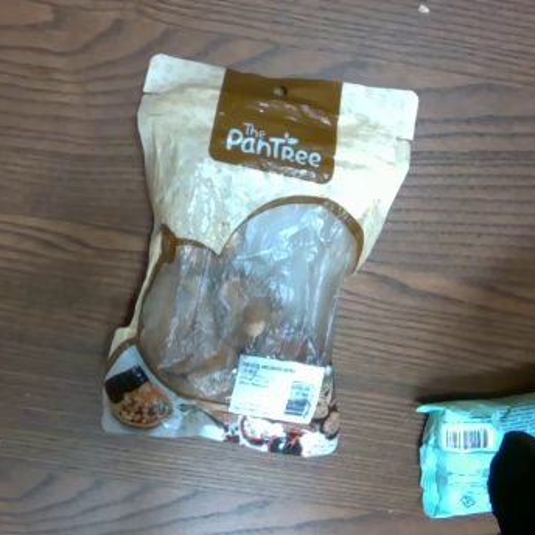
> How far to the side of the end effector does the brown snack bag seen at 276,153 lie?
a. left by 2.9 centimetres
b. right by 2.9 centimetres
b
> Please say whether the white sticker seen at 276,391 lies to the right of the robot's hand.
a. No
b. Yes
b
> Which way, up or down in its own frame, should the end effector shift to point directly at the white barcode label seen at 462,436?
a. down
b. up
a
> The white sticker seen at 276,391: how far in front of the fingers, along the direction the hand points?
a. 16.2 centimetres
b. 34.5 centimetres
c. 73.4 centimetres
a
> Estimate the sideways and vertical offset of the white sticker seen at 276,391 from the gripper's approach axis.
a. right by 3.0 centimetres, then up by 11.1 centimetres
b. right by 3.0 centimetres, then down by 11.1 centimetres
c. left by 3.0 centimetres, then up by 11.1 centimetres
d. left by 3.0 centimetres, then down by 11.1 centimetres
b
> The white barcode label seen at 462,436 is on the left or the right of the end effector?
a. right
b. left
a
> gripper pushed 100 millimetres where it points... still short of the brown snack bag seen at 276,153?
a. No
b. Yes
b
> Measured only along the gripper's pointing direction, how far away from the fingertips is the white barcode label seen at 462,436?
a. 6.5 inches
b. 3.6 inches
a
